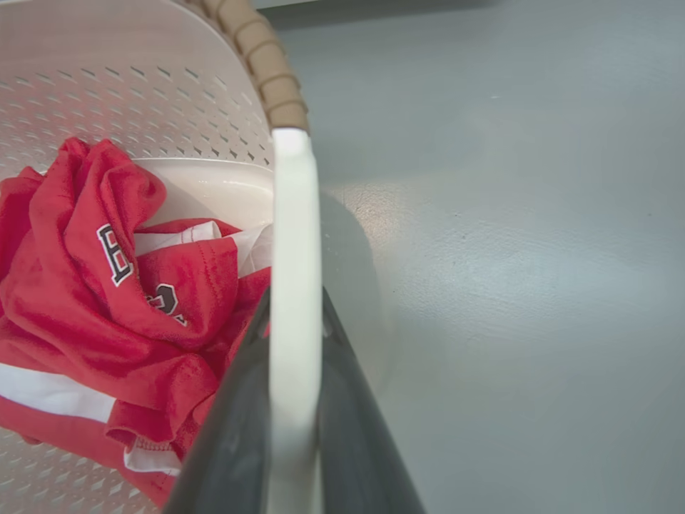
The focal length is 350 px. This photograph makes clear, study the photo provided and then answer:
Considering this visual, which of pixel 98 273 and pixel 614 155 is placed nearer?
pixel 98 273

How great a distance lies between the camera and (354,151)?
0.221m

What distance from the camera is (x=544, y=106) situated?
0.706 feet

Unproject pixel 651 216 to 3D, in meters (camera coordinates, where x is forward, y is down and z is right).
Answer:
(0.201, -0.021, 0.165)

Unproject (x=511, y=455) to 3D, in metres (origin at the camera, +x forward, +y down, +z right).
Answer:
(0.199, 0.113, 0.096)

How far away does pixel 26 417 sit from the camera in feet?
0.490

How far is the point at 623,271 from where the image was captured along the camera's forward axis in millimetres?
201

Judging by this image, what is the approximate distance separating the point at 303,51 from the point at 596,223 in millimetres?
208

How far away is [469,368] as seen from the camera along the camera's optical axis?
0.208 m

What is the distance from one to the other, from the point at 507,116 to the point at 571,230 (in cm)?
7.5

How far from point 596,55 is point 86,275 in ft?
0.945

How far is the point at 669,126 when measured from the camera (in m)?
0.203

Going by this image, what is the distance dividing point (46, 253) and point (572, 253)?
266mm

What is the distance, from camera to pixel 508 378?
20.6cm

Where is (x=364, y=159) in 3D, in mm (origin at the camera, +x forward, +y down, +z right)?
(221, -59, 13)

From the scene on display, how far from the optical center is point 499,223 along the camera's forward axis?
21.4 centimetres

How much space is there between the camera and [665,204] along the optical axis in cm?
20.0

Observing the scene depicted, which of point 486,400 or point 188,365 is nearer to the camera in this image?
point 188,365

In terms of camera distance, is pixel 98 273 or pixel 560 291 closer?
pixel 98 273

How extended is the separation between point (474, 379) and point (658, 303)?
4.06 inches

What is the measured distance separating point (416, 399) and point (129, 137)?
0.218 metres
